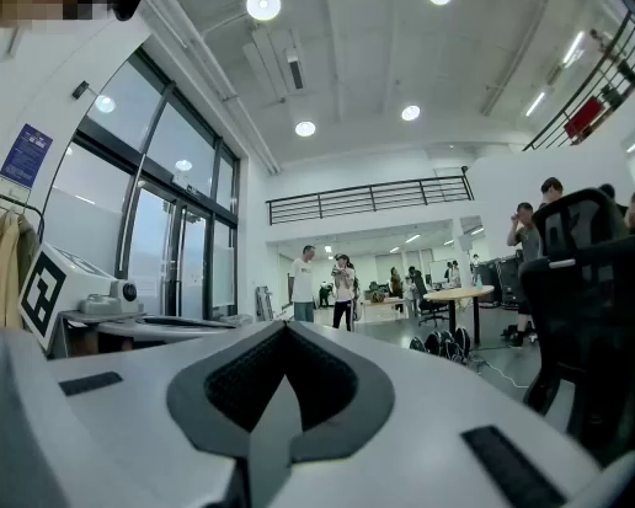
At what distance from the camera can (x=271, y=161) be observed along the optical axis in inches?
211.28

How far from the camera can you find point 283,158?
557.7cm

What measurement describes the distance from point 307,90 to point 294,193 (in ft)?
10.088

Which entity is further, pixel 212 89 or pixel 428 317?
pixel 428 317

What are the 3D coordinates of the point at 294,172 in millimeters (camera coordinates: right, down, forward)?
(-712, -2699, 5746)

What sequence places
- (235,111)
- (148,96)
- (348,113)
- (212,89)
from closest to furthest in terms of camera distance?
(148,96), (212,89), (235,111), (348,113)

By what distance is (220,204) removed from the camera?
3.654m

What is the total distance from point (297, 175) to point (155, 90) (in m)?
4.572

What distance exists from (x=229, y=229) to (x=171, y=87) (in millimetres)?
3151

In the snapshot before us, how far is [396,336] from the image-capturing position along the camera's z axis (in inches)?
131.45

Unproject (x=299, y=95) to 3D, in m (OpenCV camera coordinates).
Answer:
(-0.346, -4.380, 4.046)

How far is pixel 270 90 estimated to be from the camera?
3.537 m

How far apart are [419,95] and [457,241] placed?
4382mm

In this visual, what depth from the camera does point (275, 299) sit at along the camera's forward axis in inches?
218.74

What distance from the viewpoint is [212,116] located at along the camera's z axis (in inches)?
110.55

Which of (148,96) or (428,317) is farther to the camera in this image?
(428,317)

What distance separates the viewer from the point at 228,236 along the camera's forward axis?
386.6 cm

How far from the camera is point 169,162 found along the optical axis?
2.084 m

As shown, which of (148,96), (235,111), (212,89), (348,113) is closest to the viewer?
(148,96)

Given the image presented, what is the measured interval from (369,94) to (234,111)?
3.851m

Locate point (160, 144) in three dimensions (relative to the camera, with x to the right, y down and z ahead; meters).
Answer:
(-2.303, -1.604, 1.856)

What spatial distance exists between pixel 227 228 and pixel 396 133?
237.90 inches
